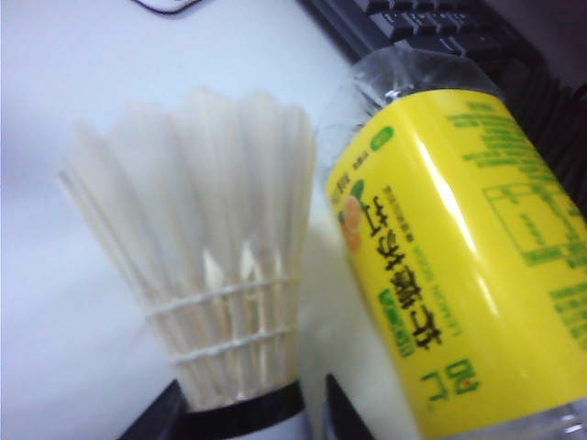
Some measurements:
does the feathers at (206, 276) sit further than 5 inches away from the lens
no
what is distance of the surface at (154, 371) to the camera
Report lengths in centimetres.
11
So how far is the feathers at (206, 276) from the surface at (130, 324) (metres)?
0.04
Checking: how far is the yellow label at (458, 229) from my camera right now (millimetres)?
100
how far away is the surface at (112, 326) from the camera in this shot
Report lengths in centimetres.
11
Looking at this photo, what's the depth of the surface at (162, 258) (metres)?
0.09
